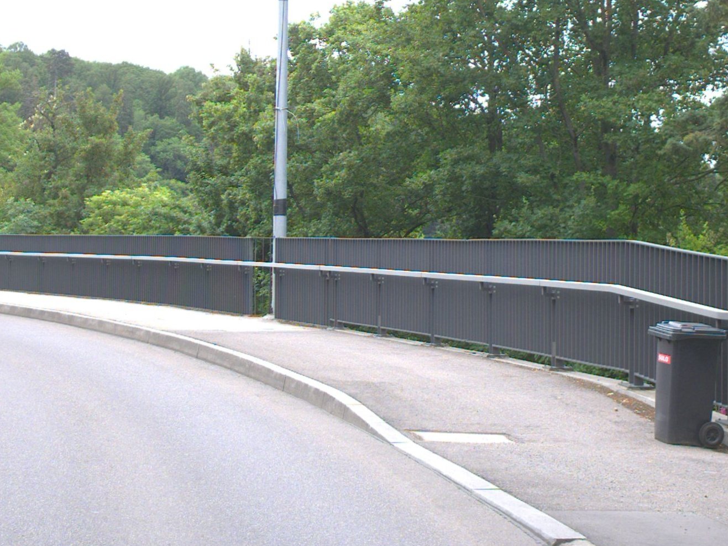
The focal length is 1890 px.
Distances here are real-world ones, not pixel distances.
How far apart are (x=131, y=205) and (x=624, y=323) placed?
2914 centimetres

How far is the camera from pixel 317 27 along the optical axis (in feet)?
115

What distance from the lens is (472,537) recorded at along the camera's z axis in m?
9.77

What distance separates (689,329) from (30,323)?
18983 mm

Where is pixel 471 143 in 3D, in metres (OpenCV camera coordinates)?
(1.82, -2.19, 32.18)

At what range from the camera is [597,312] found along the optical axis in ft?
60.1

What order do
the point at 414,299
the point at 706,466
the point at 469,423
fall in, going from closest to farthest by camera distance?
1. the point at 706,466
2. the point at 469,423
3. the point at 414,299

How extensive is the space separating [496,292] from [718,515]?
35.4 ft

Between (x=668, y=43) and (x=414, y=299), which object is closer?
(x=414, y=299)

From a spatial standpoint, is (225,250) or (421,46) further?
(225,250)

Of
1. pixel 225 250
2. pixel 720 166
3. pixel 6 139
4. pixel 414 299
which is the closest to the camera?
pixel 414 299

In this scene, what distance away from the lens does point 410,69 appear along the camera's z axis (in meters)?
31.7

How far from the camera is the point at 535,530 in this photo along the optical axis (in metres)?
9.97

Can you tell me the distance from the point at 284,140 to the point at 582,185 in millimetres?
7034

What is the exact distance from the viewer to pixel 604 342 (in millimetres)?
18119

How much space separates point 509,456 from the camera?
525 inches

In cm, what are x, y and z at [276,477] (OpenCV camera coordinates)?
(-57, 131, 1228)

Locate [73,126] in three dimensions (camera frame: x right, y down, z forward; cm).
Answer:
(-784, -393, 5106)

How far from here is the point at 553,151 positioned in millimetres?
35044

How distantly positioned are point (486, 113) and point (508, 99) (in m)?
1.42

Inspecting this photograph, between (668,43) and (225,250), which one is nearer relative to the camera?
(668,43)

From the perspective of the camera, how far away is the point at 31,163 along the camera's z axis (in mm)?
61566

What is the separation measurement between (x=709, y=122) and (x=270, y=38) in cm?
1548
